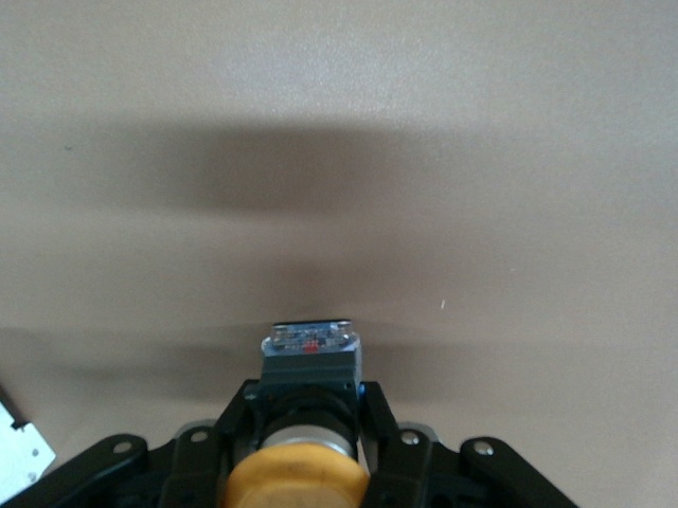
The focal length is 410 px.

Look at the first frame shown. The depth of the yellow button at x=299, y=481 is ten centimetres.
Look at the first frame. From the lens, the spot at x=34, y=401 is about eighteen centimetres away.
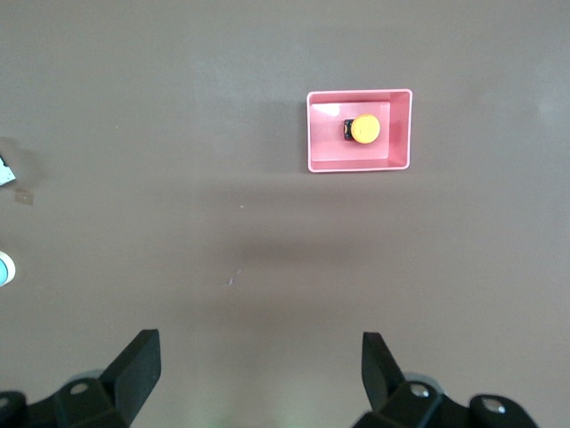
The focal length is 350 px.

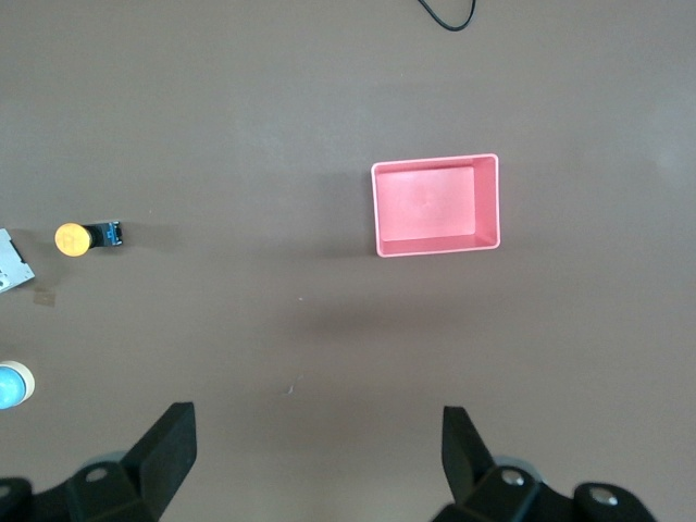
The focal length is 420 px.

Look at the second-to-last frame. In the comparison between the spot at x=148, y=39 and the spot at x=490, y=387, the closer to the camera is the spot at x=148, y=39.
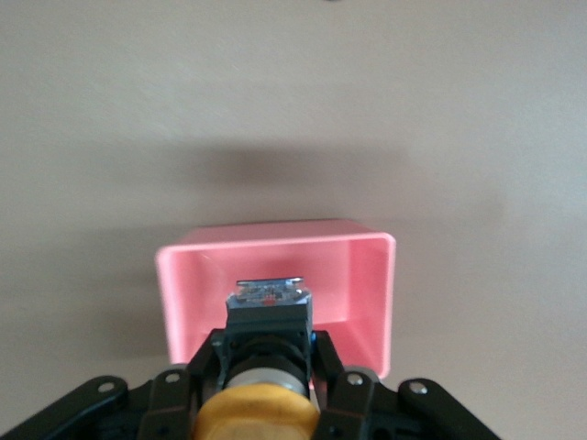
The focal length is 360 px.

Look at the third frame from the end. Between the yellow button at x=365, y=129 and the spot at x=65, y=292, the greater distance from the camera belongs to the spot at x=65, y=292.
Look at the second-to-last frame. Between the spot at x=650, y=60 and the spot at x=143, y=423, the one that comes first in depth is the spot at x=650, y=60.
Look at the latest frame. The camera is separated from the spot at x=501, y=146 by thirty centimetres.
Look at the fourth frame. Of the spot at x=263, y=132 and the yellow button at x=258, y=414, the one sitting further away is the spot at x=263, y=132.
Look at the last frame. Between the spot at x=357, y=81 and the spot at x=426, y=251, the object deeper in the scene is the spot at x=426, y=251.
